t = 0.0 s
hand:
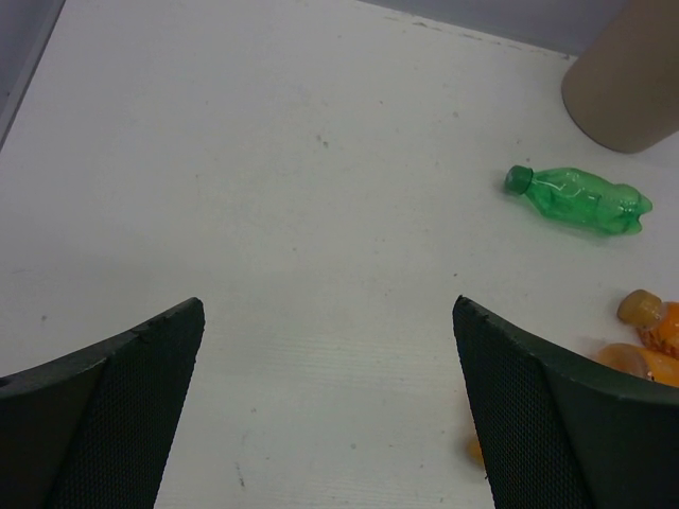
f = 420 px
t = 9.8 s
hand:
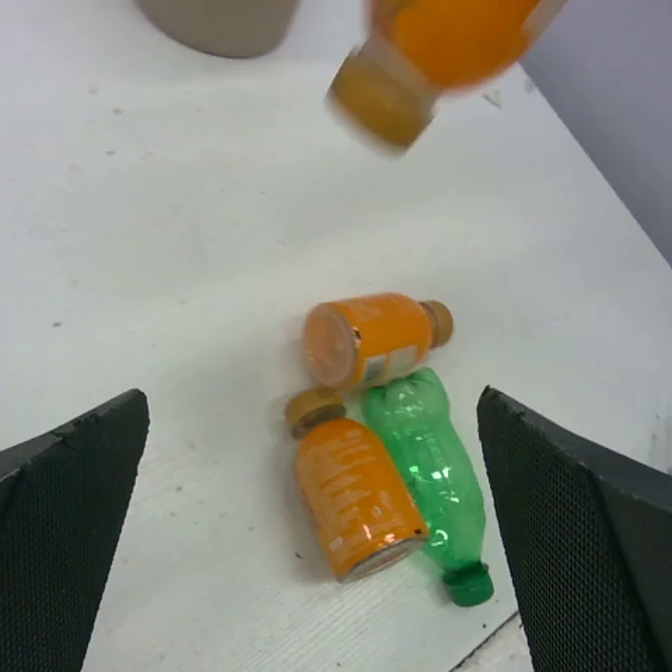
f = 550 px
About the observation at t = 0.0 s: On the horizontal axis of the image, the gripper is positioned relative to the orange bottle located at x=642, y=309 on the left.
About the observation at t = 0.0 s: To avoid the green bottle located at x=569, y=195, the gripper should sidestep left.
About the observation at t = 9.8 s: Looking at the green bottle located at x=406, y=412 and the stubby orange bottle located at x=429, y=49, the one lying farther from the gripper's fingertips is the green bottle.
